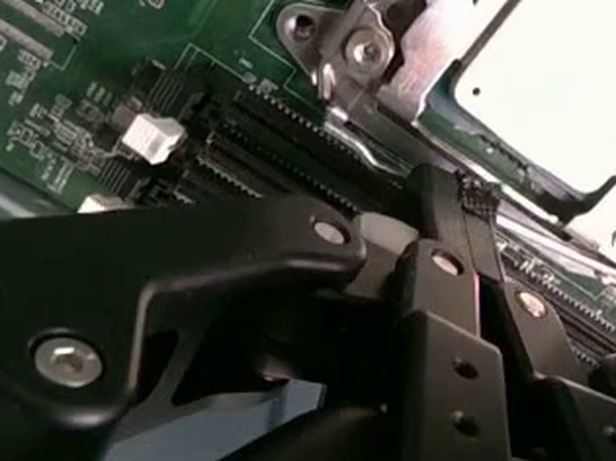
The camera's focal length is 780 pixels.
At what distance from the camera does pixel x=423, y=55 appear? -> 14.3 centimeters
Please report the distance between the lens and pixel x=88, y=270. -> 8.6 centimeters
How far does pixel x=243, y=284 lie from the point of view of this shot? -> 9.8 centimeters
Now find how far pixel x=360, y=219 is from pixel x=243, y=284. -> 3.6 centimeters
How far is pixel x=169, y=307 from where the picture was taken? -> 9.0 centimeters
